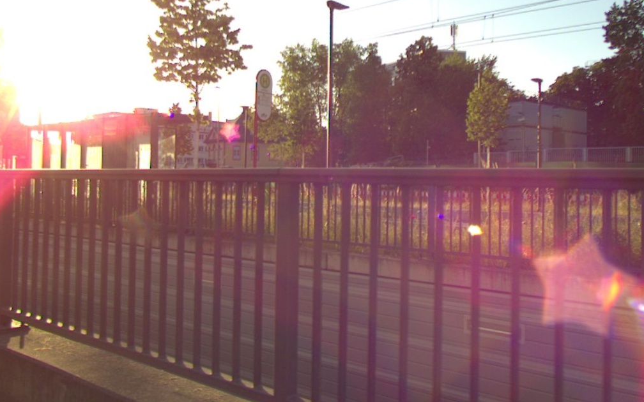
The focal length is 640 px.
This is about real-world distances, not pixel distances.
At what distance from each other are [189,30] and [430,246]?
722 centimetres

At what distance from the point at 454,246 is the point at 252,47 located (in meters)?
6.82

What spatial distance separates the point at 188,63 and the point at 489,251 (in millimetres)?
7511

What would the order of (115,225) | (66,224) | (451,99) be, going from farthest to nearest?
(451,99) → (66,224) → (115,225)

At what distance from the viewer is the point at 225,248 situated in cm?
1031

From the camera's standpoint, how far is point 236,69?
42.9 feet

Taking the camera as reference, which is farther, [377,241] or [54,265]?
[54,265]

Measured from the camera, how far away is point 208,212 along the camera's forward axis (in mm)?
13294

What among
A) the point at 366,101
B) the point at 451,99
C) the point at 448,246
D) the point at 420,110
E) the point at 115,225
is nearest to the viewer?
the point at 448,246

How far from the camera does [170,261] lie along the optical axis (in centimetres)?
1106

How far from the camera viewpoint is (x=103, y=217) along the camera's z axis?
13.3 m

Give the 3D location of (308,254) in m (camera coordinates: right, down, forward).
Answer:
(-0.19, 0.74, 9.21)

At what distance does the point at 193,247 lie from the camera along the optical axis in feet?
35.6

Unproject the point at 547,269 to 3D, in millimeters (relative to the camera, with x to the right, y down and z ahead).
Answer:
(2604, 765, 7513)

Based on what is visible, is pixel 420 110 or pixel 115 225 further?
pixel 420 110

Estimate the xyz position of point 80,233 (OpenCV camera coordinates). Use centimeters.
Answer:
(-507, 66, 1326)

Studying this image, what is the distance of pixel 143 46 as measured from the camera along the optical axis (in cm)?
1274

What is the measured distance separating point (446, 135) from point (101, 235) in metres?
56.0

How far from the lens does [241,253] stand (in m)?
10.0

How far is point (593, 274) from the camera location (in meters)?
7.24

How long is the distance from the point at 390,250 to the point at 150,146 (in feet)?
31.9

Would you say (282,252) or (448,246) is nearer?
(448,246)

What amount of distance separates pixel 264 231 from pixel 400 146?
6303cm
